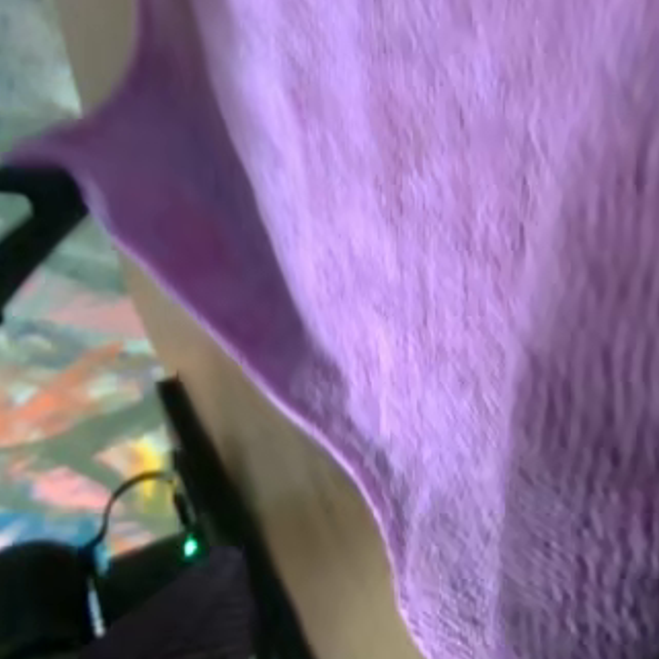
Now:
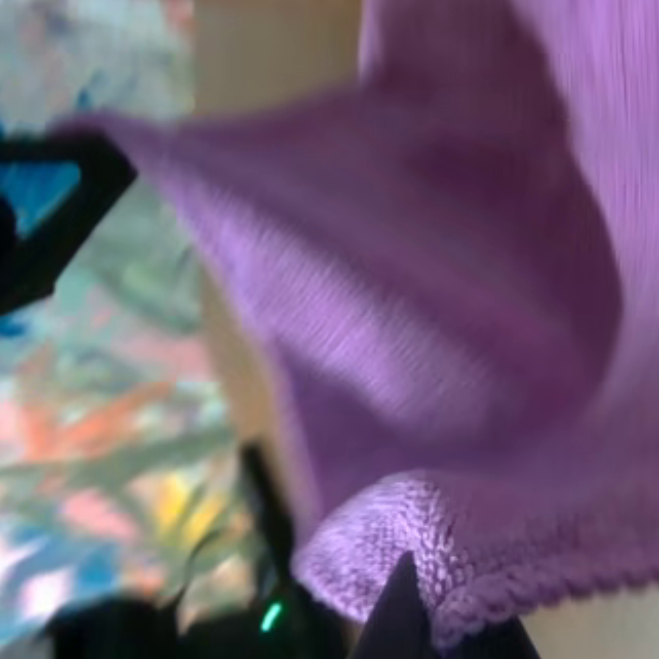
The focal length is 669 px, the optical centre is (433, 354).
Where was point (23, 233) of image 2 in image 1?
moved
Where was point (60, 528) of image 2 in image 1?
[35, 512]
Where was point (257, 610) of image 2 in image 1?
[178, 538]
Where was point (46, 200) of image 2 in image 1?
moved
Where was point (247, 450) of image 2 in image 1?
[165, 388]
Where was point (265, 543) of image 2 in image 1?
[180, 479]
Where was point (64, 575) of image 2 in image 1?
hidden
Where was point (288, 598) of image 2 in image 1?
[206, 529]
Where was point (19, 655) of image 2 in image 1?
out of view
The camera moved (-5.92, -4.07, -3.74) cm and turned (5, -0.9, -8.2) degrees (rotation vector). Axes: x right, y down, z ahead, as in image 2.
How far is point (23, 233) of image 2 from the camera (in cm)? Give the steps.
In image 1: it moved, so can't triangulate
Estimated depth: about 22.6 cm
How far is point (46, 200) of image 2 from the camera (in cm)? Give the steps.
In image 1: it moved, so can't triangulate
Estimated depth: about 22.4 cm
